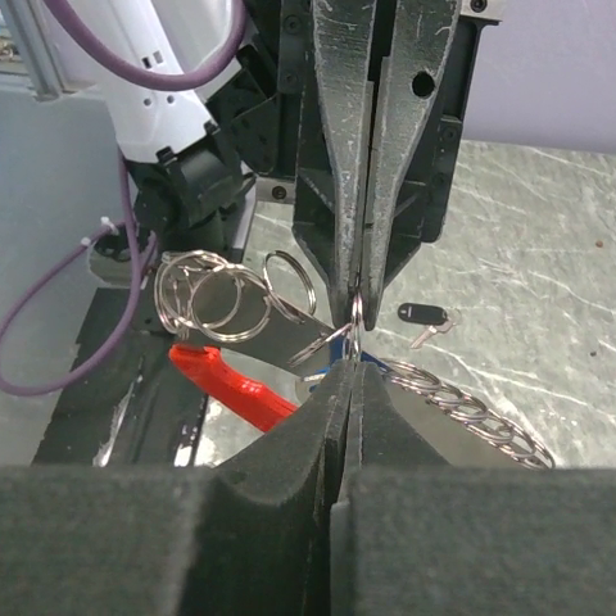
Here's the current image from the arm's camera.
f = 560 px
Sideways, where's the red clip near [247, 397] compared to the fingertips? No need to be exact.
The side-to-side move that centers the gripper on the red clip near [247, 397] is 4 cm left.
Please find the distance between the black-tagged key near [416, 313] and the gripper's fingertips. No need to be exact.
From the end effector fingertips to the black-tagged key near [416, 313] it is 41 cm.
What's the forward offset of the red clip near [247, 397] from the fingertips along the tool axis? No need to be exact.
The forward distance from the fingertips along the tool axis to the red clip near [247, 397] is 2 cm.
